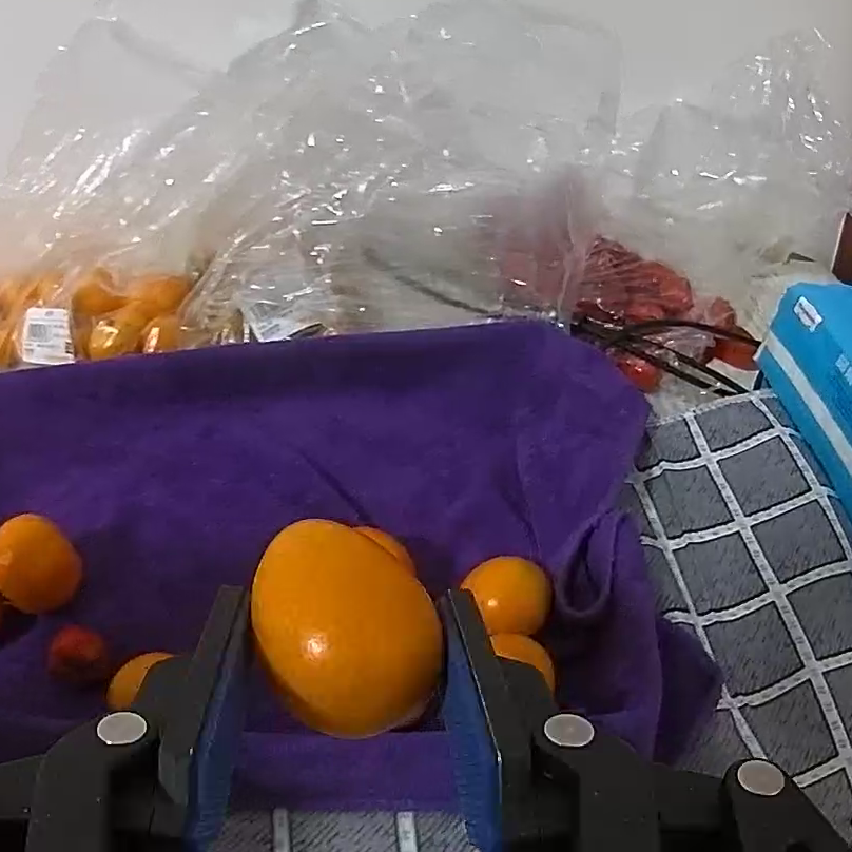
Is the large orange seen at (347, 639) too broad to fit between fingers with a 0.63 inches opening? Return a boolean. true
Express, in the camera's frame, the shift needed to bring the bags seen at (355, 168) to the location of the large orange seen at (347, 639): left/right, up/down, forward/back. left by 0.2 inches, down by 6.5 inches, back by 7.9 inches
Does the purple towel seen at (292, 442) have to shift right or left so it's in the horizontal middle of the photo? right
Measured from the camera, is the large orange seen at (347, 639) closer or farther than the purple towel seen at (292, 442)? closer
The bags seen at (355, 168) is the goal: which vertical direction on screen gets the purple towel seen at (292, 442) there? up
